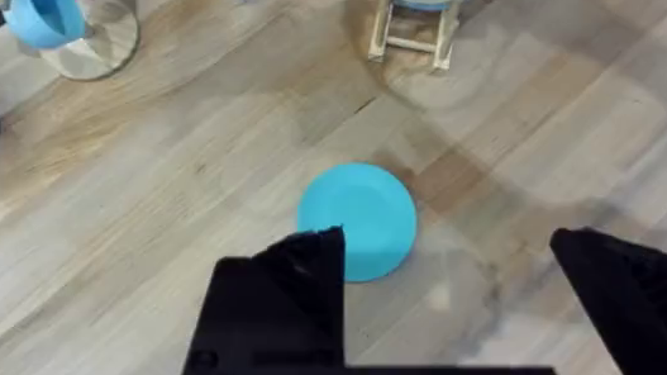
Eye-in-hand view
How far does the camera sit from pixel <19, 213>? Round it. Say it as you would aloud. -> Forty-five centimetres
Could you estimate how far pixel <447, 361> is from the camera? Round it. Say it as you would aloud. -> Forty-two centimetres
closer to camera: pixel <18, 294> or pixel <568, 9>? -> Pixel <18, 294>
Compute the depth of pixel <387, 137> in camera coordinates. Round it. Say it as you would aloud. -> Forty-seven centimetres
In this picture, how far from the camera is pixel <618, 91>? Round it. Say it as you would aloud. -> Forty-eight centimetres
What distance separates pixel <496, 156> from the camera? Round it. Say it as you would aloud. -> Forty-seven centimetres
